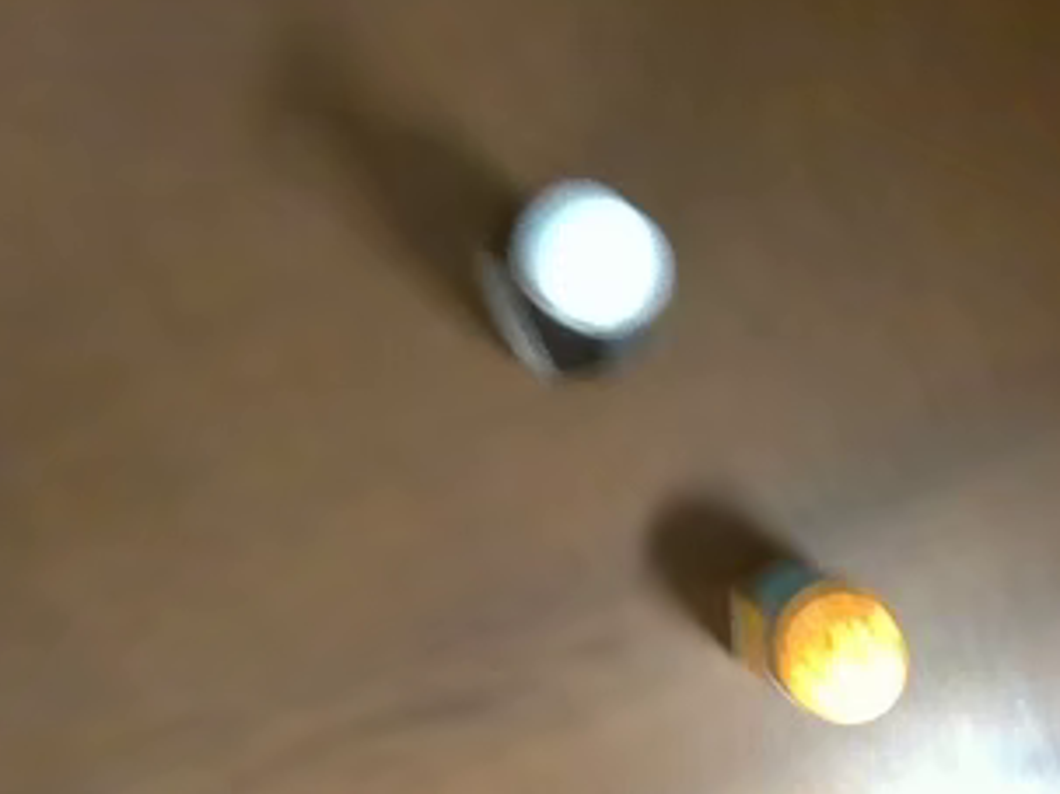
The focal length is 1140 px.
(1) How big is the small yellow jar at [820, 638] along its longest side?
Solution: 0.060 m.
